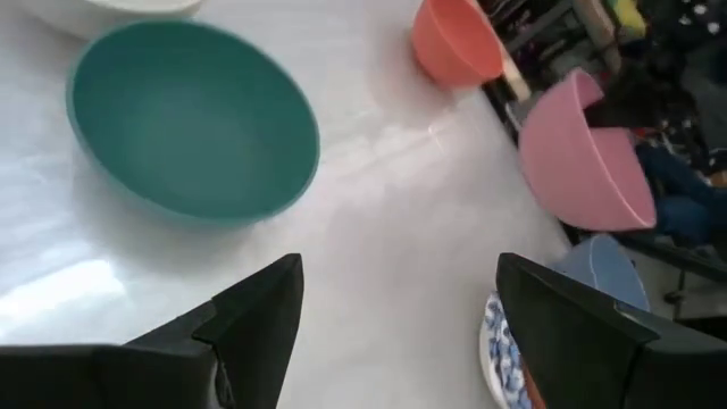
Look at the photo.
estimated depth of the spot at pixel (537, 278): 0.086 m.
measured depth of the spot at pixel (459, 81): 0.532 m.
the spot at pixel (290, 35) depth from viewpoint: 0.408 m.
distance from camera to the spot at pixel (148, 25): 0.219 m.
